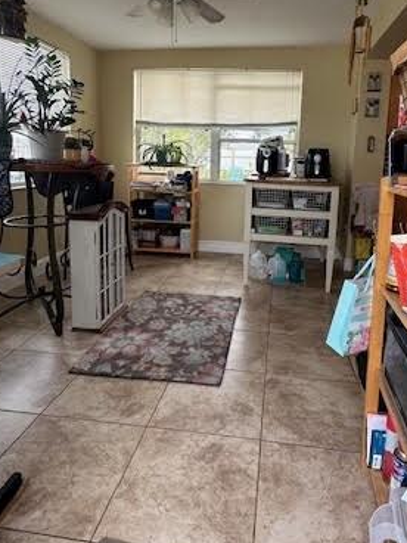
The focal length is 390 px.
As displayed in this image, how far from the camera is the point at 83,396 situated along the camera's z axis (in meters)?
2.13

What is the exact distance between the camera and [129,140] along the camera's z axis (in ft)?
15.5

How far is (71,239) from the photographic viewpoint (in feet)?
8.55

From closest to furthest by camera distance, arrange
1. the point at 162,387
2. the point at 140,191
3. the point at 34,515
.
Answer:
1. the point at 34,515
2. the point at 162,387
3. the point at 140,191

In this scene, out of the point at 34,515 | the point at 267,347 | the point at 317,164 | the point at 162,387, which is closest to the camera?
the point at 34,515

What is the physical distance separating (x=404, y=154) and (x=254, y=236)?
1.99 m

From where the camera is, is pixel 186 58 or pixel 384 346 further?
pixel 186 58

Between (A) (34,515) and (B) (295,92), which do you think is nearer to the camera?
(A) (34,515)

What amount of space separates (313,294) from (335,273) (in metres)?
0.66

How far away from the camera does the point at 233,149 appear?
4527mm

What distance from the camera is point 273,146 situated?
3.81 m

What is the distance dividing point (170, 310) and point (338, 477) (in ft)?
5.77

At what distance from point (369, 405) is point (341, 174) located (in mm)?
3309

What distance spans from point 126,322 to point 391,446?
6.29 feet

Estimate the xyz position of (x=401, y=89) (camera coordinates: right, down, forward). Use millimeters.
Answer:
(528, -483, 917)

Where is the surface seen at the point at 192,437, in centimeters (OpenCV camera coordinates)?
(-3, 69, 183)

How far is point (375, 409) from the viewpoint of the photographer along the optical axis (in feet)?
5.08

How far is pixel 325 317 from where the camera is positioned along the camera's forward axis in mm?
3051

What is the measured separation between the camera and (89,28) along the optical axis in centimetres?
364

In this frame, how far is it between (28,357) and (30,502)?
107 cm

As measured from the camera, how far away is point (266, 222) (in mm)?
3797

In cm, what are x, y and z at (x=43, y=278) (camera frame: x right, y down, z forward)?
(-146, 1, 381)

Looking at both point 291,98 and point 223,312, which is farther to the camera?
point 291,98
